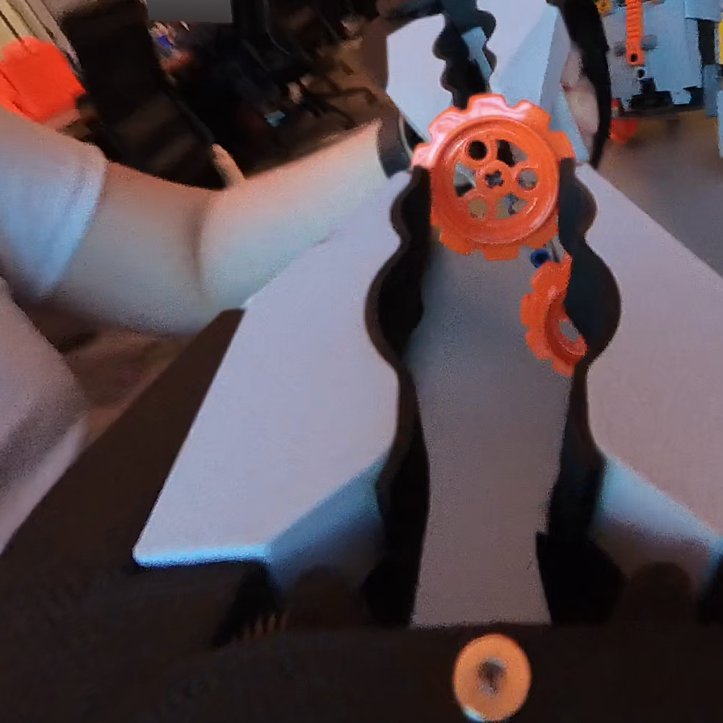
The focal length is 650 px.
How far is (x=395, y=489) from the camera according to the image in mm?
77

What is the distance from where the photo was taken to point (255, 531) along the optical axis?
73mm

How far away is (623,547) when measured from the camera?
0.239 feet

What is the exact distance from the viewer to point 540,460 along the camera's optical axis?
10.46 inches

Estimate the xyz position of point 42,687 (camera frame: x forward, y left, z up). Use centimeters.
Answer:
(6.7, 2.4, -2.5)

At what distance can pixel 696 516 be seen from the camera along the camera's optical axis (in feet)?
0.21

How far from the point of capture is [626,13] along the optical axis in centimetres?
31.2

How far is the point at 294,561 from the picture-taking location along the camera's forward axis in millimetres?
72

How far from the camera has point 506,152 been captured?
0.14 meters

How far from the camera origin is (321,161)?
408 mm

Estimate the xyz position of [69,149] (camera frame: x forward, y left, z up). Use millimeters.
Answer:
(426, 168, 136)
